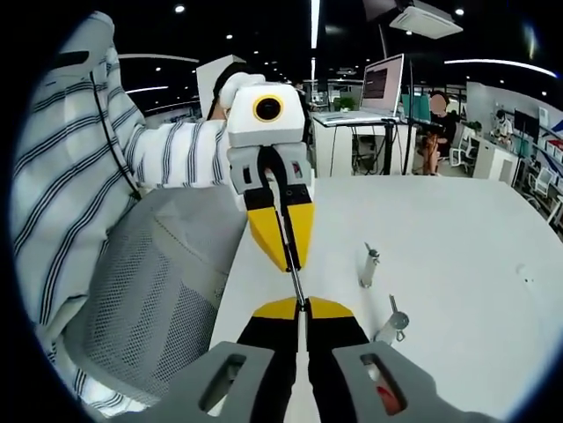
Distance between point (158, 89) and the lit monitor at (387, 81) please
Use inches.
203.7 in
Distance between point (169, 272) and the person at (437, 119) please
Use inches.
85.7 in
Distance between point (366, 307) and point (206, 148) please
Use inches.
12.0 in
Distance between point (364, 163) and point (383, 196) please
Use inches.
87.5 in
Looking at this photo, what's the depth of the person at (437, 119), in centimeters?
124.6 cm
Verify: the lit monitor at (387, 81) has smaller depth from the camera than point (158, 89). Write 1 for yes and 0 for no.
1
